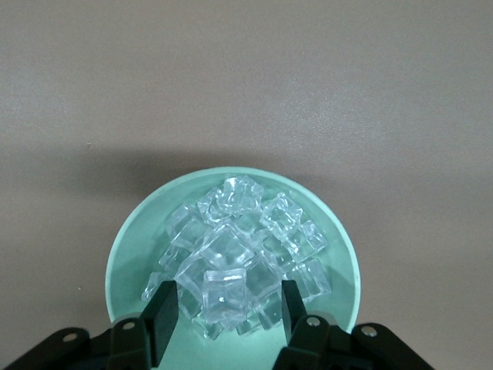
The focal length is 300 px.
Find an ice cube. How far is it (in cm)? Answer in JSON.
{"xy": [281, 215], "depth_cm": 17.4}
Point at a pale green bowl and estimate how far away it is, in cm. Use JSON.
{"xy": [141, 239], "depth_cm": 16.8}
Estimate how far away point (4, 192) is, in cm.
20.0
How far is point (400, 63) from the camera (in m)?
0.188
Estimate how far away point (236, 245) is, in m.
0.180
